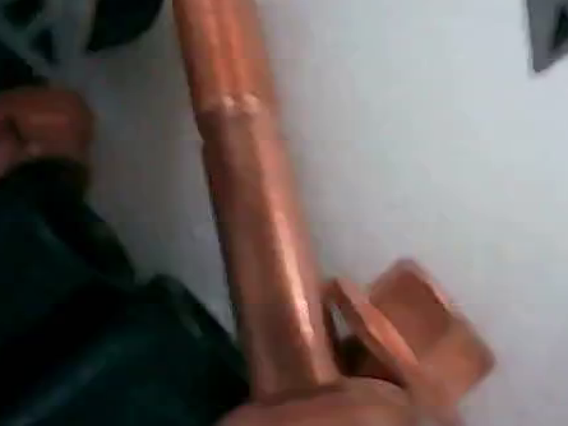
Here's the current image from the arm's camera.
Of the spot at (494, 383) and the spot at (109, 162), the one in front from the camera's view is the spot at (109, 162).
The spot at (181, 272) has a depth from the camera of 0.168 m.
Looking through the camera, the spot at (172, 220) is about 0.161 m away.
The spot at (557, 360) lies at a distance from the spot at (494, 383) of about 0.020 m.
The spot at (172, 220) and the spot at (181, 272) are 0.016 m apart.
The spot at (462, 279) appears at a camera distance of 0.166 m.
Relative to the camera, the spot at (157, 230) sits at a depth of 0.163 m.
